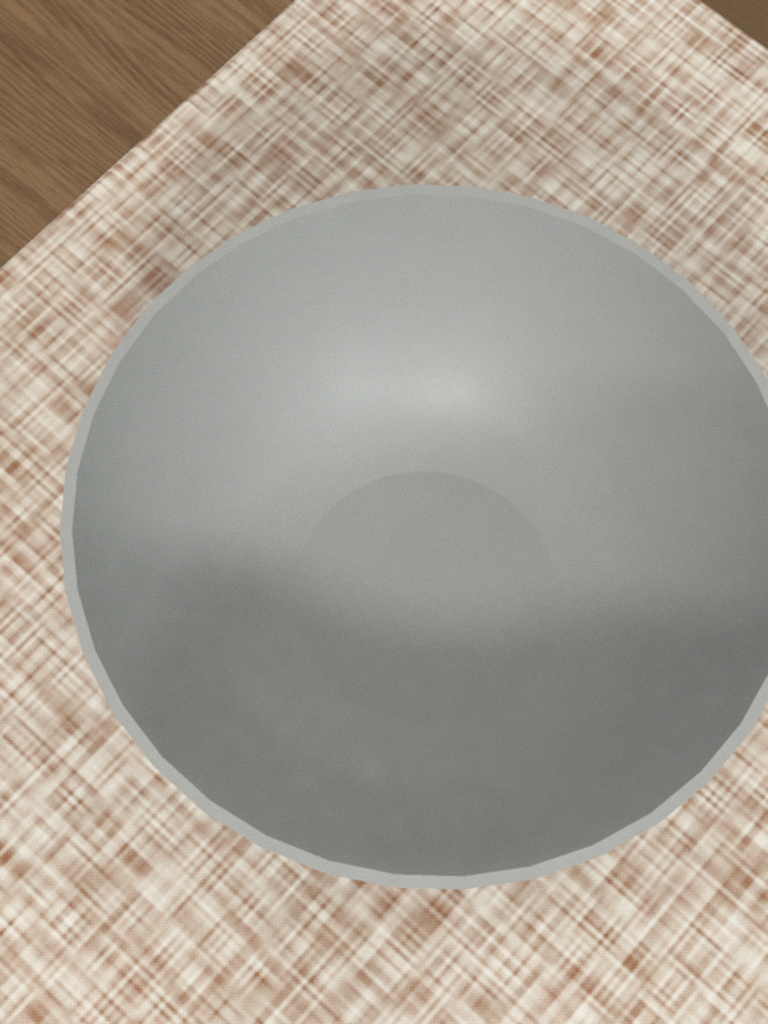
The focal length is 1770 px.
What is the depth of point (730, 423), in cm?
46.9
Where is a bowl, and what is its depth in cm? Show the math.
Position in the image: (427, 536)
Edges: (414, 185), (414, 887)
Apparent size = 887 - 185 = 702 px
Physical size ~ 18.5 cm
Distance from the camera = focal length * physical size / apparent size = 1770 * 18.5 / 702 = 46.6 cm
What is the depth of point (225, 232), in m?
0.547
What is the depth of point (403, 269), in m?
0.493
